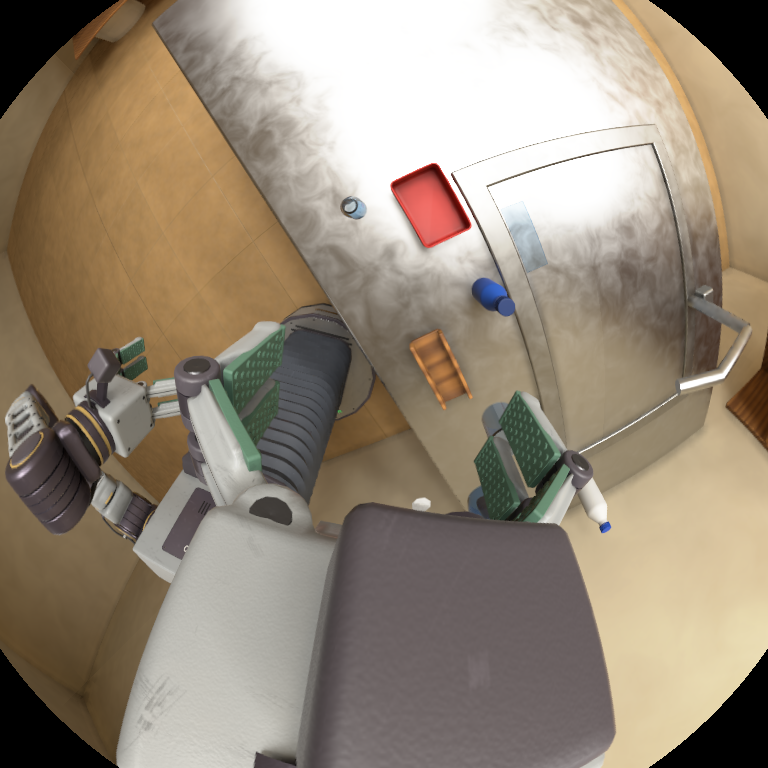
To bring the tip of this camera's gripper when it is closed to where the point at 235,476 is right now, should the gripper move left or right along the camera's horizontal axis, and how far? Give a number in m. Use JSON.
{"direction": "left", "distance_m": 0.037}

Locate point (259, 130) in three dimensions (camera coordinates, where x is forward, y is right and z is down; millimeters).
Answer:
(335, -233, -474)

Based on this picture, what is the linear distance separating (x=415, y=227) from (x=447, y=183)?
0.096m

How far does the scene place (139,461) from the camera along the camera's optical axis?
237.1 centimetres

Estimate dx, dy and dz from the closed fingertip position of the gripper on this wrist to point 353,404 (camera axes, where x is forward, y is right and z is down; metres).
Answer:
(1.273, -0.158, 0.094)

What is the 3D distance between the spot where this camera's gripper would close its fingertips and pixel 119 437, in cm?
26.7

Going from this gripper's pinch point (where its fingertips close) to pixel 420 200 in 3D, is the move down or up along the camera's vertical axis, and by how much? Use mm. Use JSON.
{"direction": "up", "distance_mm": 322}

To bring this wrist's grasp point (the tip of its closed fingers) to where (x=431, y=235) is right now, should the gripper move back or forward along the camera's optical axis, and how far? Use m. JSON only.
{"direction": "forward", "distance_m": 0.301}

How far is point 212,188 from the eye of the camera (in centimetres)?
107.6

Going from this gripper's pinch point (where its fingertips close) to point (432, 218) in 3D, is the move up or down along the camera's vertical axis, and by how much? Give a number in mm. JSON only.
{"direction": "up", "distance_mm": 294}

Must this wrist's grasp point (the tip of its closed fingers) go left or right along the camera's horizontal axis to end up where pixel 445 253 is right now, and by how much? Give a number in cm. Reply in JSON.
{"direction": "right", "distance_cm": 10.5}

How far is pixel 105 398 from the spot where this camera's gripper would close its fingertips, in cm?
27.7

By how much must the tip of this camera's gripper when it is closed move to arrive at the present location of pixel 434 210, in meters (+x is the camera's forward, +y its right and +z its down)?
(0.278, 0.082, -0.306)

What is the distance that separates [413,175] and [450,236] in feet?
0.414

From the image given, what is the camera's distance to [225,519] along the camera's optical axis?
39 mm

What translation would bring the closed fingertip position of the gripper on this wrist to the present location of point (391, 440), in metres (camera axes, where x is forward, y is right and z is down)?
(1.660, 0.045, 0.357)

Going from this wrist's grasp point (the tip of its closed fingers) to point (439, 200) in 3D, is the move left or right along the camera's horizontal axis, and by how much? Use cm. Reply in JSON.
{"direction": "right", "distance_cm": 9.1}

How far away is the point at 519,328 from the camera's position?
513mm

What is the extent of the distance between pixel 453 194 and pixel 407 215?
0.086 meters

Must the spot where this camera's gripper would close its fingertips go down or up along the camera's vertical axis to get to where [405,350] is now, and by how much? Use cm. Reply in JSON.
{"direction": "up", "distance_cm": 7.5}
